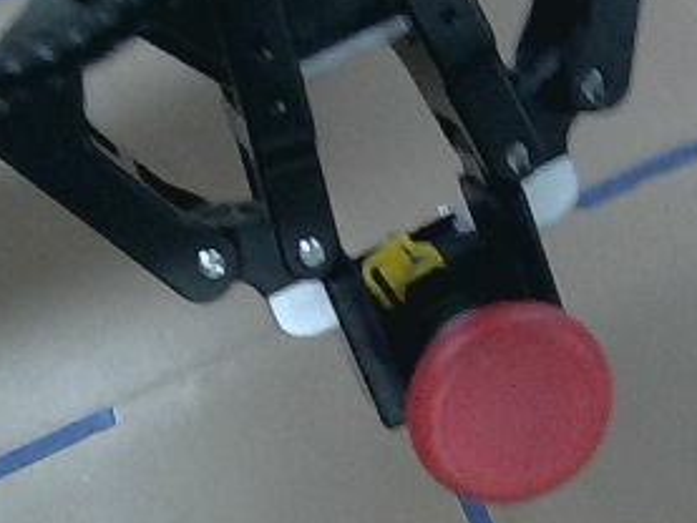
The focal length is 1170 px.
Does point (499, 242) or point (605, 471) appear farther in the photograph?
point (605, 471)

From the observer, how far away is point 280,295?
22.9 cm

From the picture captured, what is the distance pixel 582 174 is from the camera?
61.6cm

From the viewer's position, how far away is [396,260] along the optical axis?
23.3 cm

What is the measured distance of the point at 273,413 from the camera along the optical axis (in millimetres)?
573

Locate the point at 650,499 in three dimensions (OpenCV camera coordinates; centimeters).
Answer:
(14.4, 11.3, 55.2)

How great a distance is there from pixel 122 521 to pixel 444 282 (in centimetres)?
36.5

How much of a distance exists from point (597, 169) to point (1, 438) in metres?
0.333

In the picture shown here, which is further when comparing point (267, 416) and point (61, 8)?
point (267, 416)

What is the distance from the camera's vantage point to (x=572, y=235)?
23.74 inches

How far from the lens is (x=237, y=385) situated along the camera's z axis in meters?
0.578

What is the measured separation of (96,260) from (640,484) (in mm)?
294

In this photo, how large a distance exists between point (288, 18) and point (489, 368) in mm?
75

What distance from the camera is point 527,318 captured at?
0.227 meters

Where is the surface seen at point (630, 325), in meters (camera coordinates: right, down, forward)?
(0.140, 0.032, 0.585)

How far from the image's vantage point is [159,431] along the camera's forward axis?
1.872 ft

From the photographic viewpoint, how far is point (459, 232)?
9.55 inches

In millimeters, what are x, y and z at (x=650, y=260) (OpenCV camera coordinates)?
(153, 0, 597)

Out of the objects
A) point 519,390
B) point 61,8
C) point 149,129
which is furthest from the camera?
point 149,129

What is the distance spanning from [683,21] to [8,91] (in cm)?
52.0

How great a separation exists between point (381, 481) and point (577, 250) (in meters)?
0.156

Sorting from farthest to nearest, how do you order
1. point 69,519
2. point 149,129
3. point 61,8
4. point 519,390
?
point 149,129 > point 69,519 > point 519,390 > point 61,8

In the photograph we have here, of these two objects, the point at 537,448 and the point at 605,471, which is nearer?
the point at 537,448
